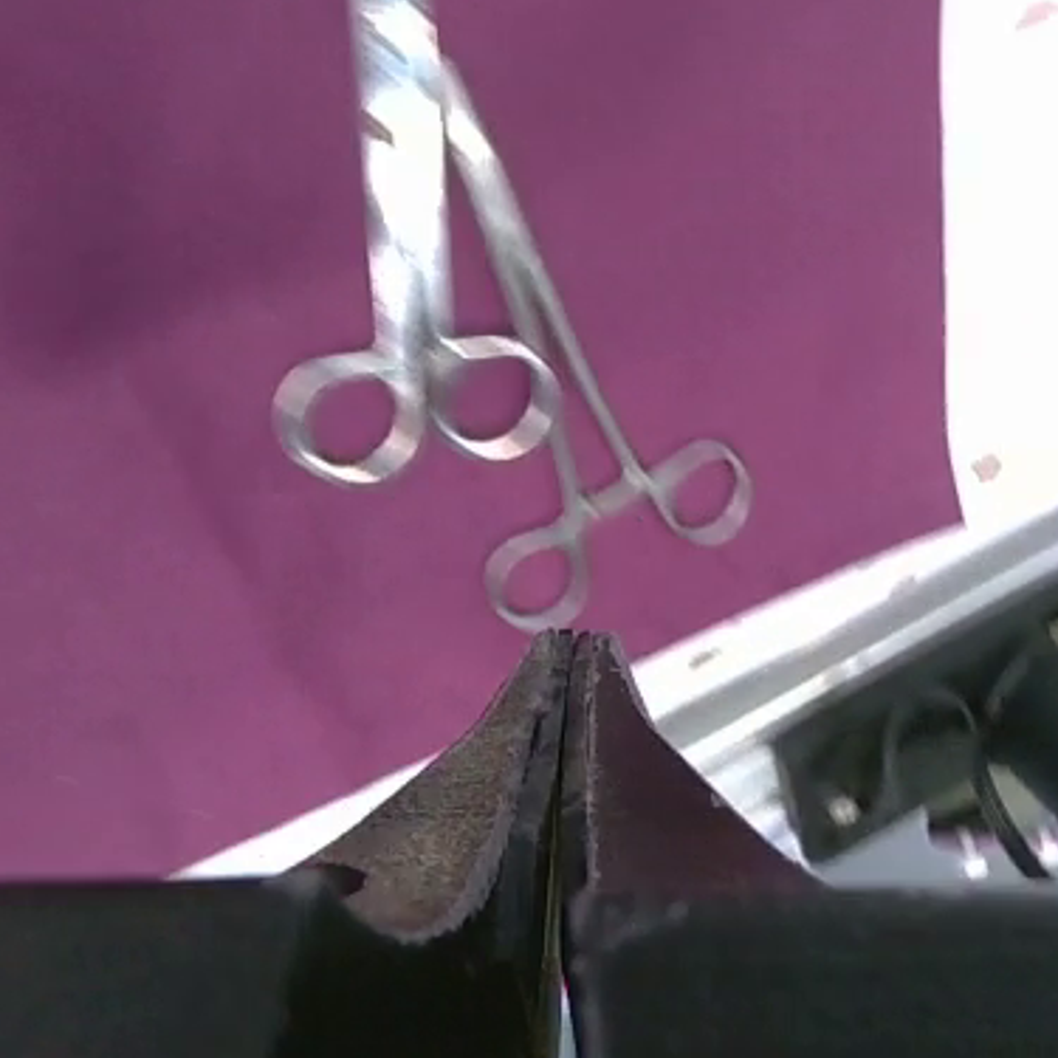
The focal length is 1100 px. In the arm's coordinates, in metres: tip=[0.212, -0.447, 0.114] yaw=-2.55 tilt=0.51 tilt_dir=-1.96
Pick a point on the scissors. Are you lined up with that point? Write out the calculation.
Scissors: pixel (416, 356)
Where the gripper would land: (392, 341)
Gap right in the picture ≈ 0.004 m
Gap up in the picture ≈ -0.005 m
Picture right, in the arm's axes = (cos(yaw), sin(yaw)) = (cos(-2.55), sin(-2.55)) = (-0.830, -0.558)
Picture up, in the arm's axes = (-sin(yaw), cos(yaw)) = (0.558, -0.830)
Move = gap right · picture right + gap up · picture up = 0.004 · (-0.830, -0.558) + (-0.005) · (0.558, -0.830) = (-0.006, 0.002) m
Target = tip + move = (0.212, -0.447) + (-0.006, 0.002) = (0.206, -0.445) m
Length of the move = √((-0.006)² + 0.002²) = 0.006 m
Lined up (within 0.02 m)? 0.006 < 0.02, so yes
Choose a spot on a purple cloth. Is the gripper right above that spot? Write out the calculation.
Purple cloth: pixel (46, 619)
Where the gripper would land: (392, 341)
Gap right in the picture ≈ -0.076 m
Gap up in the picture ≈ -0.047 m
Picture right, in the arm's axes = (cos(yaw), sin(yaw)) = (cos(-2.55), sin(-2.55)) = (-0.830, -0.558)
Picture up, in the arm's axes = (-sin(yaw), cos(yaw)) = (0.558, -0.830)
Move = gap right · picture right + gap up · picture up = -0.076 · (-0.830, -0.558) + (-0.047) · (0.558, -0.830) = (0.037, 0.081) m
Target = tip + move = (0.212, -0.447) + (0.037, 0.081) = (0.249, -0.366) m
Length of the move = √(0.037² + 0.081²) = 0.089 m
Lined up (within 0.02 m)? 0.089 ≥ 0.02, so no
